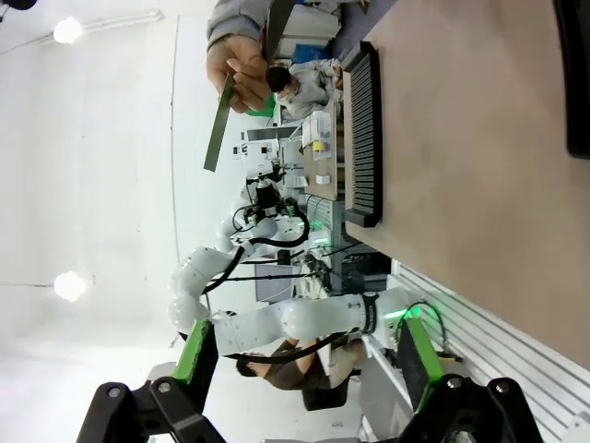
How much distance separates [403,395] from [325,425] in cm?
264.6

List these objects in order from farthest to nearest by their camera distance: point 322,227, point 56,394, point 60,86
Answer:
point 60,86 > point 56,394 > point 322,227

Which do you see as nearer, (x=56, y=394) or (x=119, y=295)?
(x=56, y=394)

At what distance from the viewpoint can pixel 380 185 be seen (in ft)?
2.617

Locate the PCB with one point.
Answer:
[218,125]

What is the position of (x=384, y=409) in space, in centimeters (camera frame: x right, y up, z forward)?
(30.6, -62.6, 102.1)

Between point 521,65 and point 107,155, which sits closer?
point 521,65

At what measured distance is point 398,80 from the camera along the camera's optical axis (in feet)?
2.164

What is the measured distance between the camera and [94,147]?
472.3cm

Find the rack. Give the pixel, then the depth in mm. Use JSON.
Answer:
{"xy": [361, 138], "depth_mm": 863}

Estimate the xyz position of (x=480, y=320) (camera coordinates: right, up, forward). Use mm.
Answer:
(395, -194, 622)

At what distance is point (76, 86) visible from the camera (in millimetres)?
4477

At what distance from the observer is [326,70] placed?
238.9 cm

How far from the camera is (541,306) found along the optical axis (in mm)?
307

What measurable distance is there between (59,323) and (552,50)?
658.6cm

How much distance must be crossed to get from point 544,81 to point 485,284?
0.288 m

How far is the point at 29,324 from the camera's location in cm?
426.0

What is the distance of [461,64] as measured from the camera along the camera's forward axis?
42.8 centimetres

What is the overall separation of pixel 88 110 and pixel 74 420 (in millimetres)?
4715
